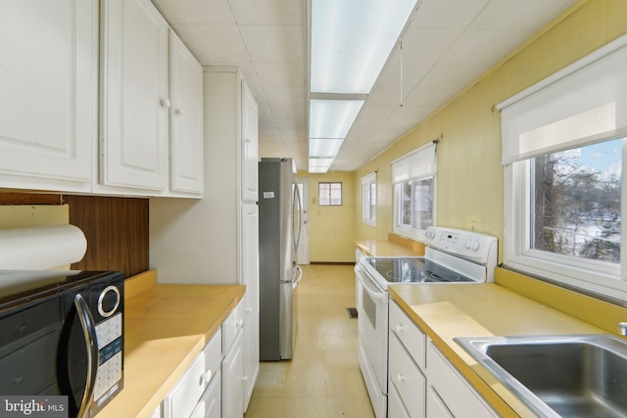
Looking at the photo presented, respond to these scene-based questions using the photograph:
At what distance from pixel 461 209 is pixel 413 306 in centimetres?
117

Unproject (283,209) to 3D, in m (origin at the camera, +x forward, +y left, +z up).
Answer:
(2.31, 0.26, 0.00)

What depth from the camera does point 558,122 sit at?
1.21 m

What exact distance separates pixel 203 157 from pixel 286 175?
0.82 meters

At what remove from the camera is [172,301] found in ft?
4.60

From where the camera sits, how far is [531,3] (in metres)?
1.11

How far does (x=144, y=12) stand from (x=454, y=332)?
5.59ft

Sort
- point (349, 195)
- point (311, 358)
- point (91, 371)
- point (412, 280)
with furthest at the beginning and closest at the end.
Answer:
point (349, 195) > point (311, 358) > point (412, 280) > point (91, 371)

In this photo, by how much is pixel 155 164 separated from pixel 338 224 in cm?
557

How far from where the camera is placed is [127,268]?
4.85ft

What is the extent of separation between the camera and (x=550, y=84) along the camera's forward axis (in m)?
1.25

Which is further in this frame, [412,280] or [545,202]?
[412,280]

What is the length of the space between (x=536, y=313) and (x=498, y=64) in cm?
137

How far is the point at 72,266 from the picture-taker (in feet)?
3.80

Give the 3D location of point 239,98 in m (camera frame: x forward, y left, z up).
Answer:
(1.67, 0.46, 0.68)

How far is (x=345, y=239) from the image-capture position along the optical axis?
6.53m

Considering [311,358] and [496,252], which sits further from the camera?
[311,358]

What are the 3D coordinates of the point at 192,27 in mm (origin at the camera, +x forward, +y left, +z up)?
(1308, 584, 876)

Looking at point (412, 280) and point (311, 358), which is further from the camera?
point (311, 358)

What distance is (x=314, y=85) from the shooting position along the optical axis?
5.85 feet

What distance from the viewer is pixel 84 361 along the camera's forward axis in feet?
1.87

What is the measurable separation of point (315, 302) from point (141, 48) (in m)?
3.55

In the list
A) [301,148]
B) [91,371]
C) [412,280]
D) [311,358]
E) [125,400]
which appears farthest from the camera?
[301,148]
